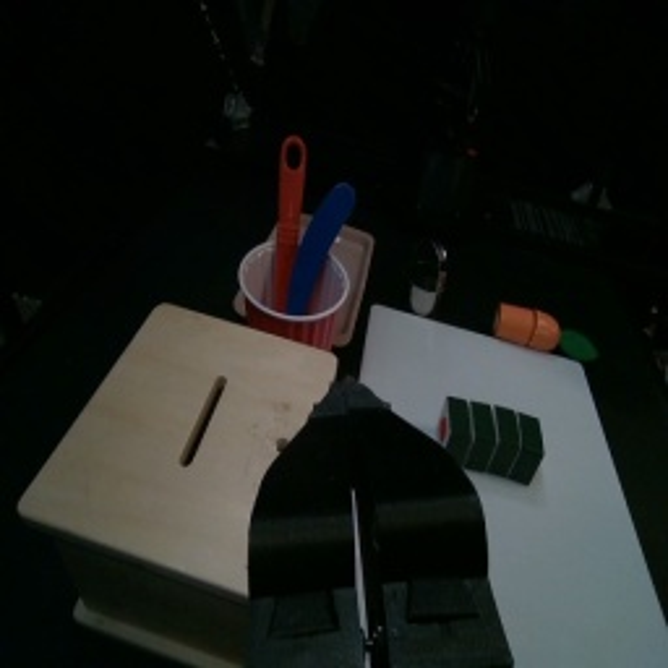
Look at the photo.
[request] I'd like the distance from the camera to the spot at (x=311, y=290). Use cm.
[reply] 37.7 centimetres
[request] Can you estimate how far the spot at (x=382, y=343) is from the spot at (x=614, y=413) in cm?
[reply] 26.6 centimetres
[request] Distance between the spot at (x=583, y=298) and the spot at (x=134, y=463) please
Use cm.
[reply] 60.5 centimetres
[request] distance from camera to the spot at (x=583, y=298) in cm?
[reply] 58.5 centimetres
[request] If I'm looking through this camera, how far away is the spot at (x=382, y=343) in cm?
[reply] 46.6 centimetres
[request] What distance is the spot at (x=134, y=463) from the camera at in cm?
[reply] 22.6 centimetres
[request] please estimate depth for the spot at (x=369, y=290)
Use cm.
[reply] 53.3 centimetres
